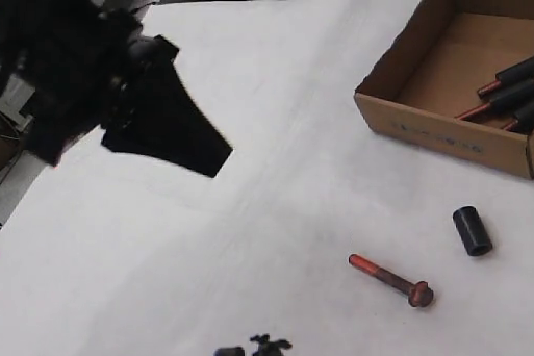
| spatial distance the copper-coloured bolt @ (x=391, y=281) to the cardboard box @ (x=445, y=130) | 12.6 cm |
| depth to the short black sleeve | 37.9 cm |
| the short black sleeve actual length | 3.9 cm |
